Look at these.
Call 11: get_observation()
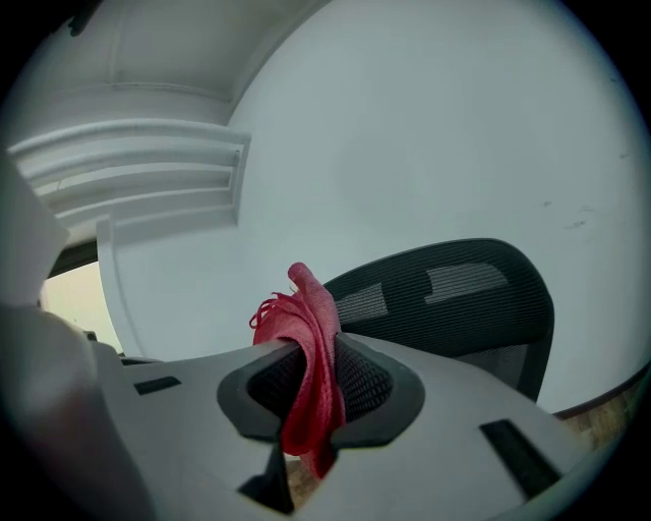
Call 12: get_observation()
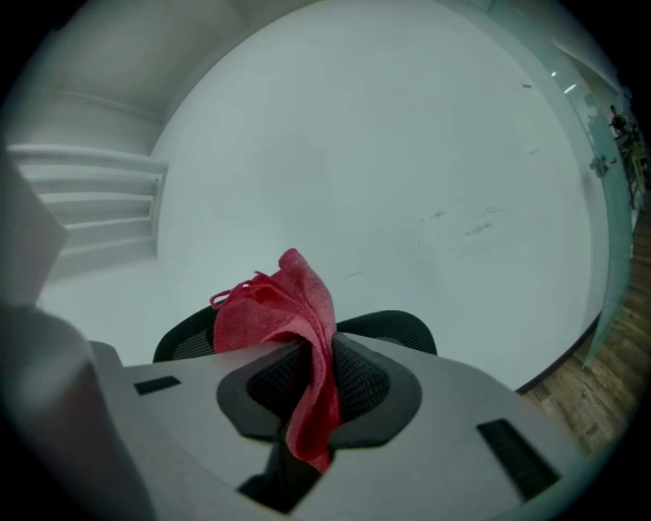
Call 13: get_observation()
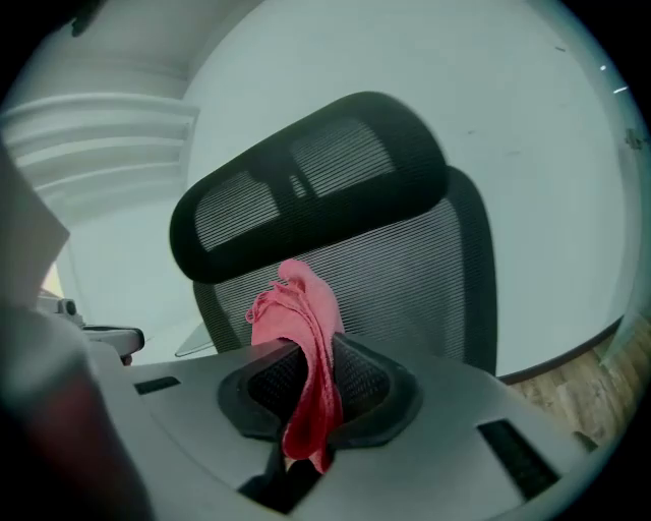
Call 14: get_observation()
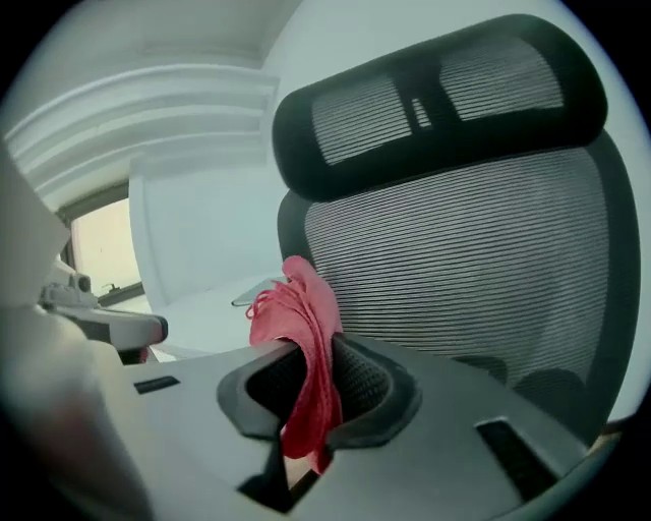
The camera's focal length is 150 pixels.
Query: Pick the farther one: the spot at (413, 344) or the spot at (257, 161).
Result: the spot at (257, 161)
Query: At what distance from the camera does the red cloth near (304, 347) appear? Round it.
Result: approx. 0.09 meters
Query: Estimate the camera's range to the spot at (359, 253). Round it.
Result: approx. 0.18 meters
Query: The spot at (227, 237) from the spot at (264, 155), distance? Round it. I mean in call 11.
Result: approx. 0.69 meters
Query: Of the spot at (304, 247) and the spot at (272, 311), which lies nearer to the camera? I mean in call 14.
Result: the spot at (272, 311)
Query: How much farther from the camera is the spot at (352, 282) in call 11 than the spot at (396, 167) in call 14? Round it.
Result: 0.08 meters
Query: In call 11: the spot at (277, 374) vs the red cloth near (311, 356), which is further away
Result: the red cloth near (311, 356)
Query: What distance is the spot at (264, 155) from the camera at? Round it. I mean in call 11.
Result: approx. 0.77 meters
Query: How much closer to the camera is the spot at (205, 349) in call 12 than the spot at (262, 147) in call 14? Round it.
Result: 0.90 meters
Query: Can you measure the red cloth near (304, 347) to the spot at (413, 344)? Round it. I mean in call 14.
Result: approx. 0.13 meters
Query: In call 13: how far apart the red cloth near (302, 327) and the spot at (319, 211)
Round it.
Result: approx. 0.13 meters
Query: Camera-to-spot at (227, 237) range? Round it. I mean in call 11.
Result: approx. 1.10 meters
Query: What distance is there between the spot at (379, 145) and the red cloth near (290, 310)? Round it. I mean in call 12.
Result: approx. 0.46 meters
